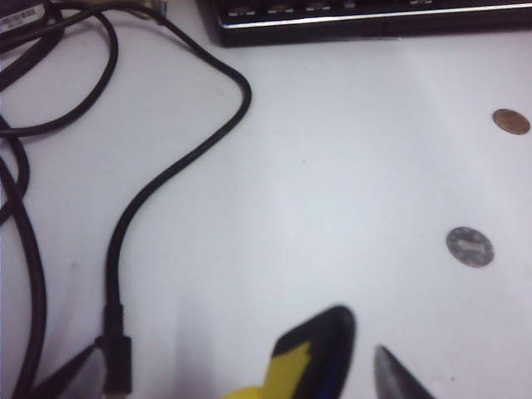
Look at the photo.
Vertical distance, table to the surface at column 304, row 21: 0.6 in
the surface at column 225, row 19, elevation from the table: 0.6 in
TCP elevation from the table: 1.1 in
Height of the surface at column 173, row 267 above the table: 0.0 in
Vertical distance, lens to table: 5.0 in
